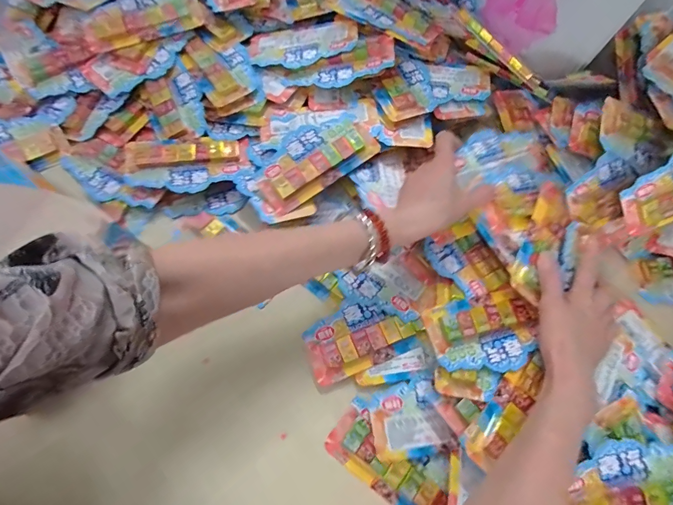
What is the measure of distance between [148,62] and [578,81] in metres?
0.543

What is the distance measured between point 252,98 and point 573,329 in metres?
0.440

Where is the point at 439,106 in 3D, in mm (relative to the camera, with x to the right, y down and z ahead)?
(127, -180, 451)

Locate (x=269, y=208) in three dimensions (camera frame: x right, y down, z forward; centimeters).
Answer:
(-7.7, -5.0, 41.5)

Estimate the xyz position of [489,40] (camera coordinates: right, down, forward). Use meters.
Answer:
(0.188, -0.261, 0.448)

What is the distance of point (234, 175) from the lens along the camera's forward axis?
0.443 m

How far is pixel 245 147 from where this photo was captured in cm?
45.7

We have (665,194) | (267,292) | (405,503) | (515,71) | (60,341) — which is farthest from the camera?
(515,71)

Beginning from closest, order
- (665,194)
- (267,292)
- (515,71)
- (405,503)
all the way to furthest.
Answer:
(267,292)
(405,503)
(665,194)
(515,71)

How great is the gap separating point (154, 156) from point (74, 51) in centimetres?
20.4

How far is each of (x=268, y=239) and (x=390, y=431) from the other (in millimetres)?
232

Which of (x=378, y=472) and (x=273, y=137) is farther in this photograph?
(x=273, y=137)

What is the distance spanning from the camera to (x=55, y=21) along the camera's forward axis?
521 mm

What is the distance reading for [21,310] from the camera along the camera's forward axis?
181mm

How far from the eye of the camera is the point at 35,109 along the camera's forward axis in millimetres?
468

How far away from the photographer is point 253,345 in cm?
40.0

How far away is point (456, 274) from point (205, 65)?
16.07 inches

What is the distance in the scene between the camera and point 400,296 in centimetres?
40.7

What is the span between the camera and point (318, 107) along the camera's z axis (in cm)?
45.9

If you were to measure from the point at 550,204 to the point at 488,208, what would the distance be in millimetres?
79

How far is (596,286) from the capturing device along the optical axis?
388mm

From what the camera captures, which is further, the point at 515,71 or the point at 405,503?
the point at 515,71
